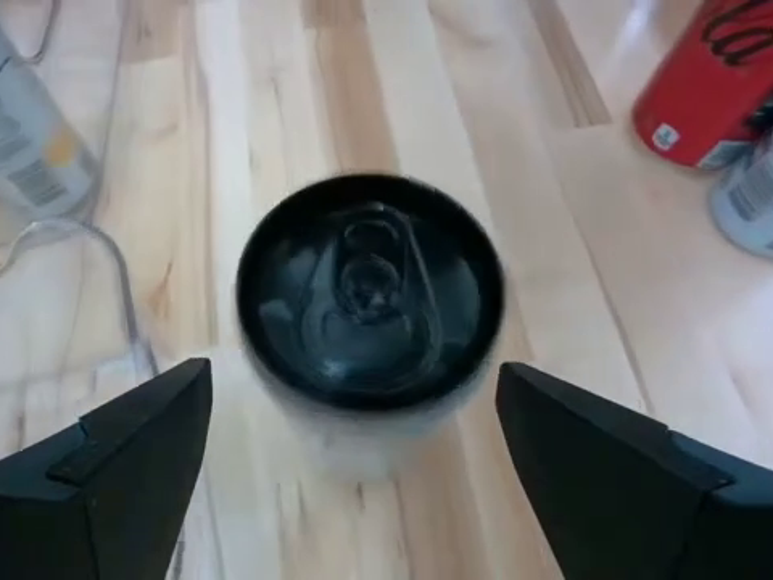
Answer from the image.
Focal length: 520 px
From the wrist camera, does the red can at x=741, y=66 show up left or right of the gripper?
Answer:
Right.
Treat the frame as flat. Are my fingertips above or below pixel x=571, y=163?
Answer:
Below.
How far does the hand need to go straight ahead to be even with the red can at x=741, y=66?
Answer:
Approximately 15.6 centimetres.
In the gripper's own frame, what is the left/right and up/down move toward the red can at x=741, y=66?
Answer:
Right 18.2 centimetres, up 7.3 centimetres.
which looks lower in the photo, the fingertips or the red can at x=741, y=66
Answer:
The fingertips.
